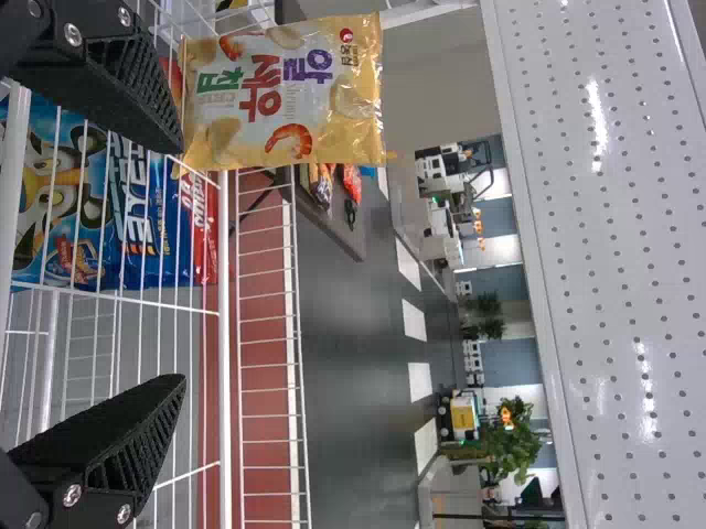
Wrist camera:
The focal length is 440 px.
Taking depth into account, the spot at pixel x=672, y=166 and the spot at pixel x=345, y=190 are 132.1 cm apart.
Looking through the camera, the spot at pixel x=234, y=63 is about 48.6 cm away.
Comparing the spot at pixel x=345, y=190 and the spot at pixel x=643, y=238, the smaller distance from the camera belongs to the spot at pixel x=643, y=238.
